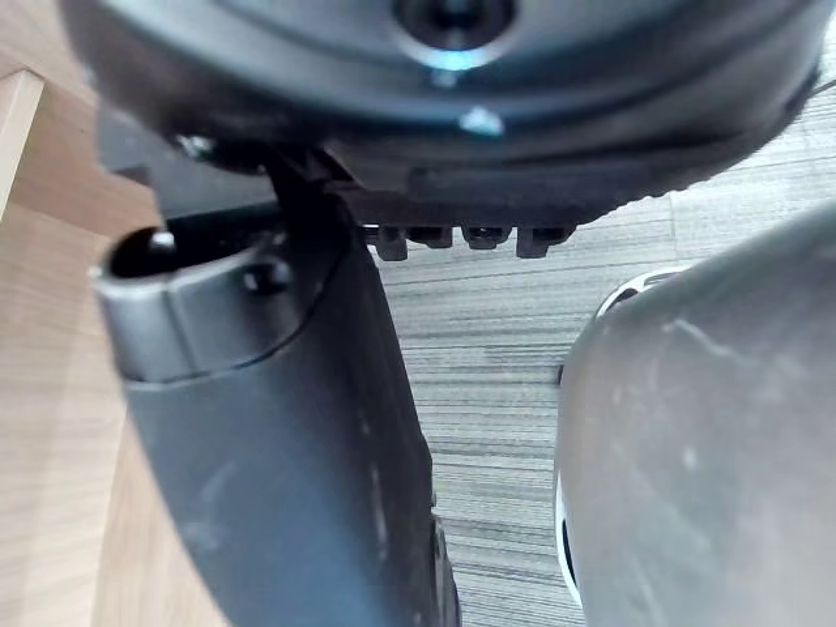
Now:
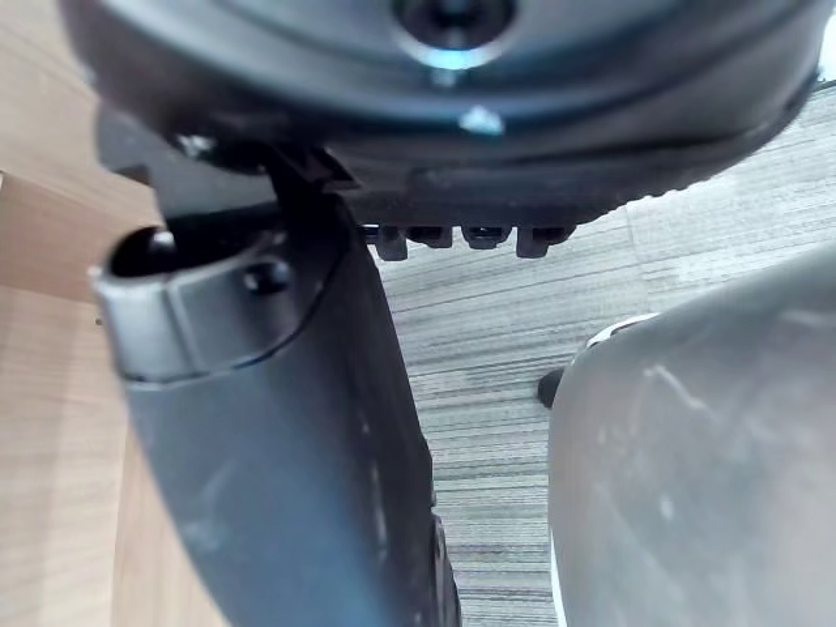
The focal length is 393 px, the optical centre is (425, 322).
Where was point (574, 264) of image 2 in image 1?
[608, 252]
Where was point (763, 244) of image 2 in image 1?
hidden
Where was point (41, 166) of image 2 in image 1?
[80, 77]
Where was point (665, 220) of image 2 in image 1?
[710, 217]
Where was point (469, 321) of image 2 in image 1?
[494, 300]
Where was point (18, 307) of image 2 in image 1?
[35, 230]
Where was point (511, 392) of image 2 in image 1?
[530, 375]
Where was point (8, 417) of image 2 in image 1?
[15, 342]
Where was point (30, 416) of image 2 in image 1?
[38, 344]
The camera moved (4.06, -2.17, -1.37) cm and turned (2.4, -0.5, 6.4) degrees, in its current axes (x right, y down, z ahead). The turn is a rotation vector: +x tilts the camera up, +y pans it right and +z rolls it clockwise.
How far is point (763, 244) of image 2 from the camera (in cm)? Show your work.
Same point in image 1: hidden, so can't triangulate
Depth by eye ≈ 51.6 cm
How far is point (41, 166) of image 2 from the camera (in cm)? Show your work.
Same point in image 1: (80, 77)
Lens distortion: small
Corrected for the turn = (80, 77) rotated by (-2.4, 0.5, -6.4) degrees = (70, 139)
Disparity in x = 70 - 41 = 29 px
Pixels from centre = 70 - 425 = -355 px
Depth = (focal length · move right - pixels from centre · move ahead) / disparity = (393 · 4.06 - (-355) · (-1.37)) / 29 = (1595.58 - 486.35) / 29 = 1109.23 / 29 = 38.2 cm
